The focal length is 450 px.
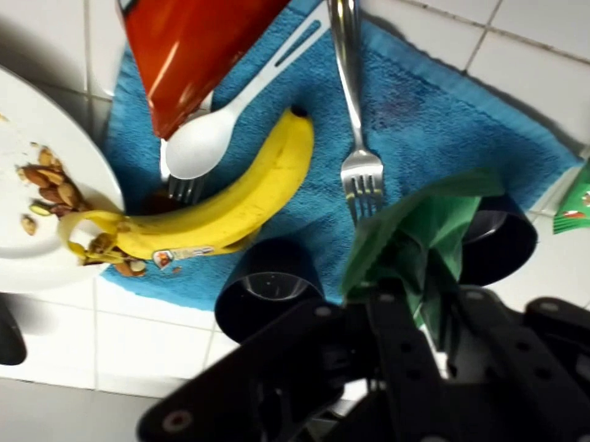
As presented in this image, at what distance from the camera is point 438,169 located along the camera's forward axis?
0.314 m

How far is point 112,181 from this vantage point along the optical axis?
1.027 ft

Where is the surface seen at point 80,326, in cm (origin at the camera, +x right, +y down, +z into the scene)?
(-21.2, 10.5, 46.3)

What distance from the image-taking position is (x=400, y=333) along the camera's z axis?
0.101m

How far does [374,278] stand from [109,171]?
0.748ft

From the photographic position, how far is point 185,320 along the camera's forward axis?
44.8 cm

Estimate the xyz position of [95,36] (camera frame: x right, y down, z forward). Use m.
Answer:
(-0.116, -0.108, 0.273)

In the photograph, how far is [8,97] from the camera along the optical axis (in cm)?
28.3

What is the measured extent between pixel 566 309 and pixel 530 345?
1.11 inches

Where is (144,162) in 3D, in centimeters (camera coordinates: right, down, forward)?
(-10.4, -4.0, 32.1)

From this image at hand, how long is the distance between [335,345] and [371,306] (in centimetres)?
1.4

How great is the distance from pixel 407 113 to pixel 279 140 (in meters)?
0.082

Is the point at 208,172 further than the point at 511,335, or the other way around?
the point at 208,172

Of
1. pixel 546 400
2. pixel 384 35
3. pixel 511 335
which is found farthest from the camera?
pixel 384 35

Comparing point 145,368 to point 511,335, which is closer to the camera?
point 511,335

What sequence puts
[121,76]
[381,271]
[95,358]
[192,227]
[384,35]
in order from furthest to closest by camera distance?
[95,358] → [192,227] → [121,76] → [384,35] → [381,271]

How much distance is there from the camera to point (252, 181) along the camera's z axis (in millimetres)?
295

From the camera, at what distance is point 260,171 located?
0.290m

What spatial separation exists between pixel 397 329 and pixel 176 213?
24.1 cm

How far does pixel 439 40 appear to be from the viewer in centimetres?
26.0

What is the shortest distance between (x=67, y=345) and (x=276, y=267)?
28.7 cm

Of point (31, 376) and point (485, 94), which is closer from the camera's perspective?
point (485, 94)

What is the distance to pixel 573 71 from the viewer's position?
265 mm
